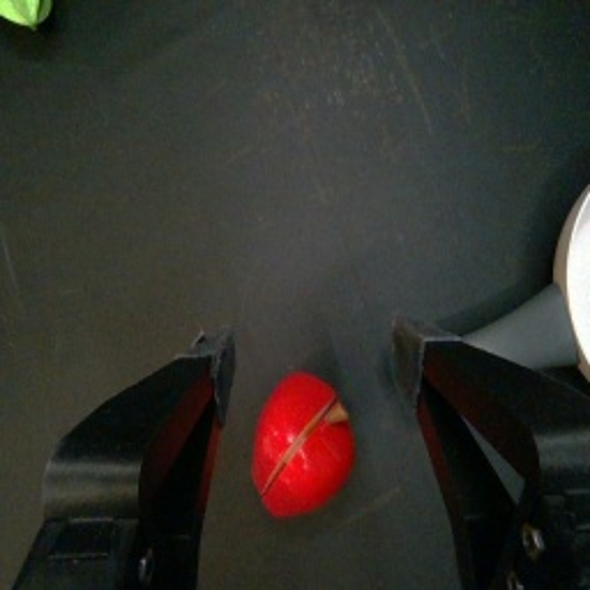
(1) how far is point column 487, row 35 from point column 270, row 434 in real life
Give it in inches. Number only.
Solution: 8.9
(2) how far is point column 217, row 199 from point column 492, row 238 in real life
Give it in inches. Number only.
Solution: 6.7
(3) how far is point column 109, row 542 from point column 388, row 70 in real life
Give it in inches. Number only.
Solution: 9.3
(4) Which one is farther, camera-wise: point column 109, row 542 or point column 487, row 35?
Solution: point column 487, row 35
